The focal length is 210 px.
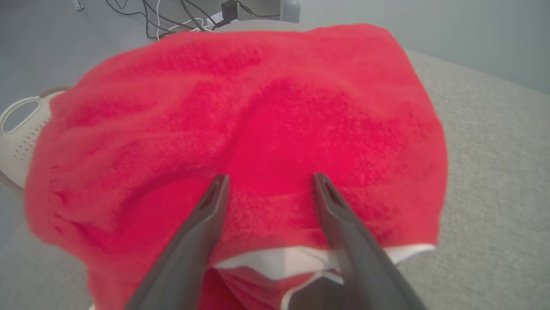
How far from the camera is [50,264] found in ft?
0.423

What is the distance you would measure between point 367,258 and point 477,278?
0.360 feet

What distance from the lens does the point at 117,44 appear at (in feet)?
3.037

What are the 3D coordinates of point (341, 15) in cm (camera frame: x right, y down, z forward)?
(15.3, -29.6, 46.1)

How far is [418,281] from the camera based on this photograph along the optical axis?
4.44 inches

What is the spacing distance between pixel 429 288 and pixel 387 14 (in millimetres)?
486

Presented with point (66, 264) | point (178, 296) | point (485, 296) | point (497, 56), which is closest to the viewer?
point (178, 296)

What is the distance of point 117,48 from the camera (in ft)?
3.006

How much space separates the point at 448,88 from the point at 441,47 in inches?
12.37

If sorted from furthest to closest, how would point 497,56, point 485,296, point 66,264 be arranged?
point 497,56 > point 66,264 > point 485,296

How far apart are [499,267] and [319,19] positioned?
1.735ft

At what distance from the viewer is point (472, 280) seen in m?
0.112

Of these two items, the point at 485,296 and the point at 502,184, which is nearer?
the point at 485,296

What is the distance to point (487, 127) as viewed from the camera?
0.172 meters

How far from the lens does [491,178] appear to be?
145mm

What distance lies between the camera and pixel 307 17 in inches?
19.70

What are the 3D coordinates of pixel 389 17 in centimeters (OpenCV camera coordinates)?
(23.8, -26.8, 41.8)

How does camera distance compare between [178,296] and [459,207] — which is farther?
[459,207]

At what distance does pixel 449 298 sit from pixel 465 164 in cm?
9.4

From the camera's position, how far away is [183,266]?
0.061m

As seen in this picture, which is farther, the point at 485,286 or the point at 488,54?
the point at 488,54

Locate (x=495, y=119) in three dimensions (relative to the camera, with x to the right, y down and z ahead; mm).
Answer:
(197, -26, 177)

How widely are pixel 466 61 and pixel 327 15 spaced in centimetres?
30.4
